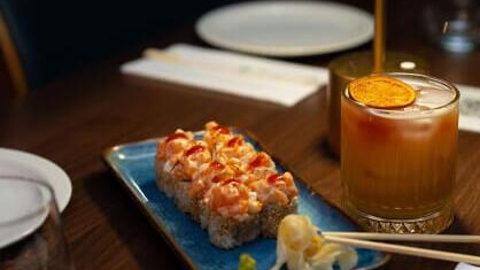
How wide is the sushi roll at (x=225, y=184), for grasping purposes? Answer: The physical width of the sushi roll at (x=225, y=184) comes out to 6.6 centimeters.
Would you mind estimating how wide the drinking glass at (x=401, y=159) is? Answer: Width-wise, the drinking glass at (x=401, y=159) comes in at 8.2 centimeters.
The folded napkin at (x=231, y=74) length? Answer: A ruler laid along the folded napkin at (x=231, y=74) would read about 20.1 centimeters.
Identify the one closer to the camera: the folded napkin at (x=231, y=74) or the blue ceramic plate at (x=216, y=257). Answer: Between the folded napkin at (x=231, y=74) and the blue ceramic plate at (x=216, y=257), the one more in the foreground is the blue ceramic plate.
